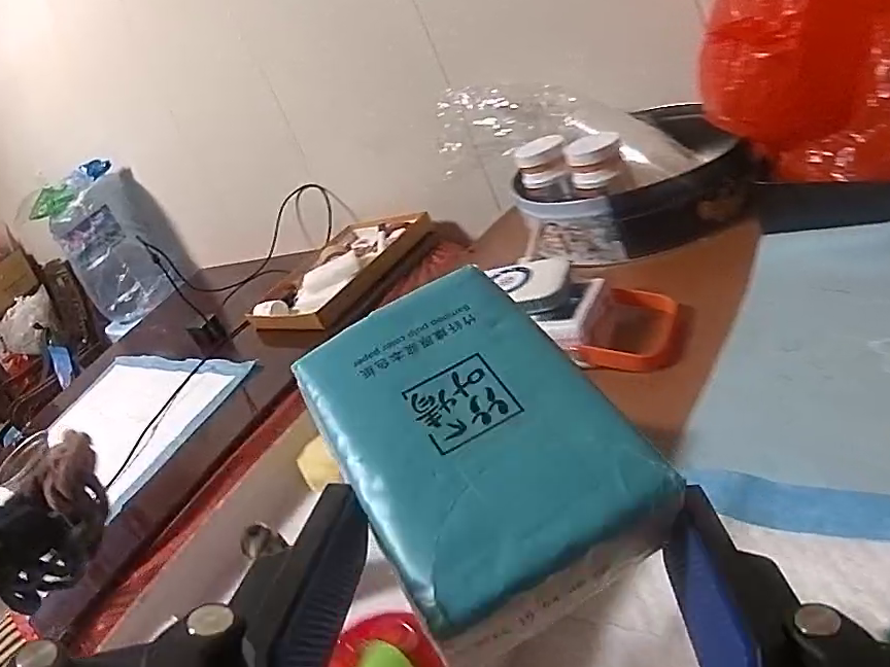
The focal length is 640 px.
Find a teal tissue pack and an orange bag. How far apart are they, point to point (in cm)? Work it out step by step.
Teal tissue pack: pixel (506, 488), depth ~ 10.5 cm
Orange bag: pixel (855, 56), depth ~ 40.6 cm
Offset across the image ~ 35.6 cm
Depth offset = 40.6 - 10.5 = 30.1 cm
Straight-line distance = sqrt(offset across the image**2 + depth offset**2) = sqrt(35.6**2 + 30.1**2) = 46.6 cm
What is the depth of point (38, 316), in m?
2.38
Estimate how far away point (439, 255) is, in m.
1.00
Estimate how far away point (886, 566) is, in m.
0.25
